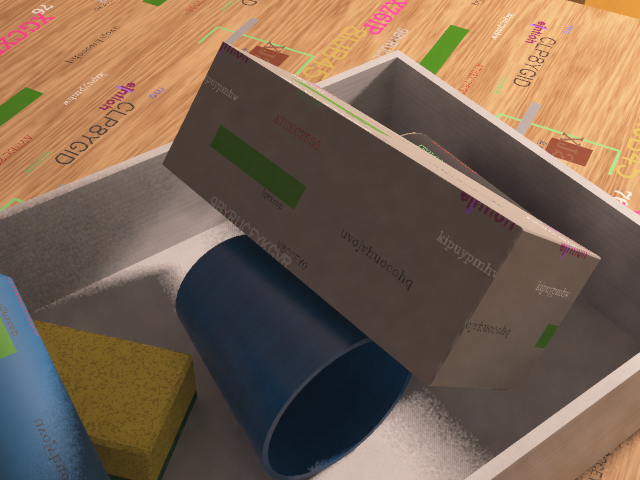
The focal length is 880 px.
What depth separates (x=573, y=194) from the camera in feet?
1.598

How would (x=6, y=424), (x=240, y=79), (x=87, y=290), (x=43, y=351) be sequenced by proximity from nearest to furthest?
(x=6, y=424)
(x=43, y=351)
(x=240, y=79)
(x=87, y=290)

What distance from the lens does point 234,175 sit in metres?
0.431

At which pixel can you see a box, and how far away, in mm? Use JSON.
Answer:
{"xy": [379, 225], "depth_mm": 372}

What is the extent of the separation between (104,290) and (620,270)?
0.292 m

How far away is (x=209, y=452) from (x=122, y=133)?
0.273 metres

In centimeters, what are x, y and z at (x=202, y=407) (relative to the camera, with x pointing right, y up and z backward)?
(-6.1, -8.7, -45.5)

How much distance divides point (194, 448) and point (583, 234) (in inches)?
9.55

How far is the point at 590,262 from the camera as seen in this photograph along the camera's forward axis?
0.386 metres

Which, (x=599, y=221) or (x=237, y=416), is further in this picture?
(x=599, y=221)

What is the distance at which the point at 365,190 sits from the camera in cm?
37.9

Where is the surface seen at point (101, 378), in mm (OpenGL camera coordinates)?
(-105, -67, -424)

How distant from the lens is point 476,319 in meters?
0.343

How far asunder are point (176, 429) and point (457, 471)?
0.140m

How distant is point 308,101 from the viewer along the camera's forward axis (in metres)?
0.408

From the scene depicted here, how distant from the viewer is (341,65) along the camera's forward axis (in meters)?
0.692

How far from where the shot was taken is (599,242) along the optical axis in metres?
0.486

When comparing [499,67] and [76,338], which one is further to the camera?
[499,67]
